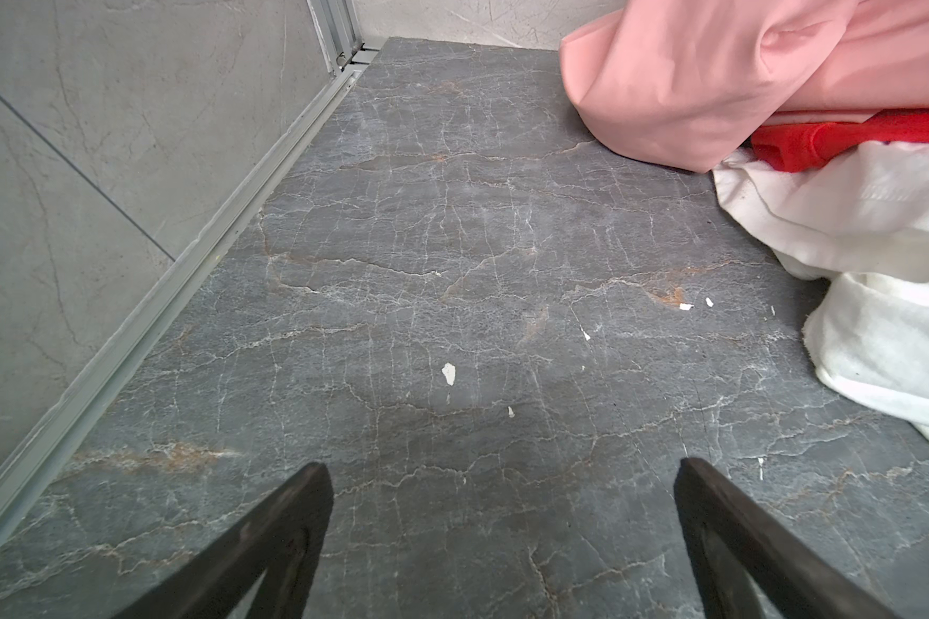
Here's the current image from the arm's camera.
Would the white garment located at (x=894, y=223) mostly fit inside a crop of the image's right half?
Yes.
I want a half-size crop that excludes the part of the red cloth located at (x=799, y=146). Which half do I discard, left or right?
Right.
